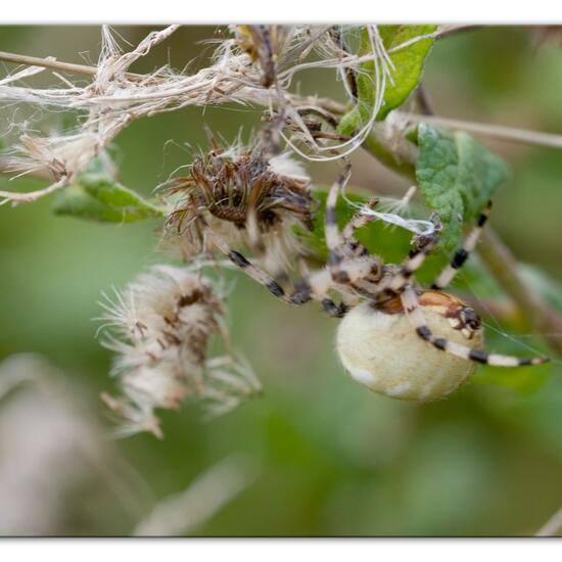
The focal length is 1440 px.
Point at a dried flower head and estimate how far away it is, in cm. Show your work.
Location: (172, 348)
Edges: (155, 267), (182, 402)
Span in pixels = √((182 - 155)² + (402 - 267)²) = 138 px
True span ≈ 1.3 cm
Depth = focal length × true span / span in pixels = 1440 × 1.3 / 138 = 13.6 cm
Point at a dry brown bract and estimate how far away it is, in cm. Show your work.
Location: (243, 203)
Edges: (172, 193), (313, 208)
Span in pixels = √((313 - 172)² + (208 - 193)²) = 142 px
True span ≈ 1.2 cm
Depth = focal length × true span / span in pixels = 1440 × 1.2 / 142 = 12.2 cm
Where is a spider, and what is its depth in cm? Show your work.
Location: (392, 311)
Edges: (221, 240), (540, 363)
Span in pixels = √((540 - 221)² + (363 - 240)²) = 342 px
True span ≈ 2.8 cm
Depth = focal length × true span / span in pixels = 1440 × 2.8 / 342 = 11.8 cm
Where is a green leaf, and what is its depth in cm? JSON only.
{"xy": [456, 177], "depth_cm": 12.1}
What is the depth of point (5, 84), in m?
0.118
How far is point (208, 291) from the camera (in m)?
0.132
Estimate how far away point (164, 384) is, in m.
0.137
